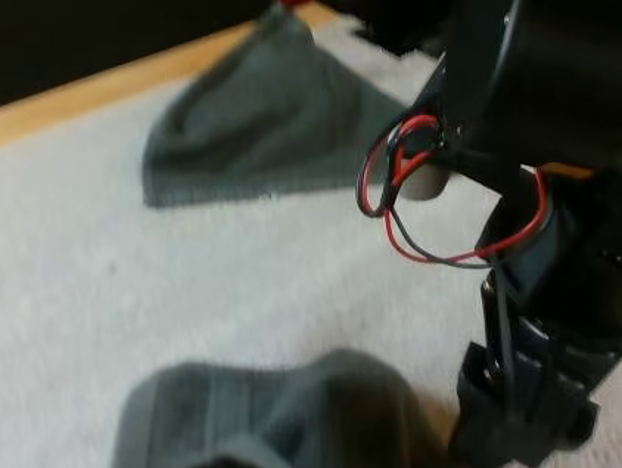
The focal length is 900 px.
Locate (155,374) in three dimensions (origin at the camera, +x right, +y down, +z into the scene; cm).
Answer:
(-8.5, 7.7, 49.5)

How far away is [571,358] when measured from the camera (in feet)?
1.046

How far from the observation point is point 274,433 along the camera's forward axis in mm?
441

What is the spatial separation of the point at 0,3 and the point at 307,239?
44.8 cm

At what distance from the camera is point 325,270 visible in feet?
1.857

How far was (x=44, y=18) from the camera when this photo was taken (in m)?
0.892

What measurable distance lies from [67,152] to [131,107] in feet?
0.240

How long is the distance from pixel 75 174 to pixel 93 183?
0.017 metres

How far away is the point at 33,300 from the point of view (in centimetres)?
53.9

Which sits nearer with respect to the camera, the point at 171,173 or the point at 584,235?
the point at 584,235

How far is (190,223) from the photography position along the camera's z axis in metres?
0.595

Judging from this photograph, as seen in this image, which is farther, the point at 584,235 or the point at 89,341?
the point at 89,341

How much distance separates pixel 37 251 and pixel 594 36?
428 millimetres

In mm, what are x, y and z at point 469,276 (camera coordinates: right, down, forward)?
(101, 27, 565)

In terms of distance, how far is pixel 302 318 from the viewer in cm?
53.3

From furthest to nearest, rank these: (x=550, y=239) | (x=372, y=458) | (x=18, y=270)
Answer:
(x=18, y=270)
(x=372, y=458)
(x=550, y=239)

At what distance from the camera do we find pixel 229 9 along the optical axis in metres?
1.017

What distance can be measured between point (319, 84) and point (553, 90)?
46.5cm

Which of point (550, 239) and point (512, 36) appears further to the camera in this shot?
point (550, 239)

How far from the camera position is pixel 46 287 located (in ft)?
1.796

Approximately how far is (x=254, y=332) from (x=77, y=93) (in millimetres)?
295

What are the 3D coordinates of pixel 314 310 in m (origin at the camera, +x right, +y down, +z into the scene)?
(0.002, 0.046, 0.538)

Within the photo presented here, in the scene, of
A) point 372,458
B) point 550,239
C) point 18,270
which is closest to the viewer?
point 550,239
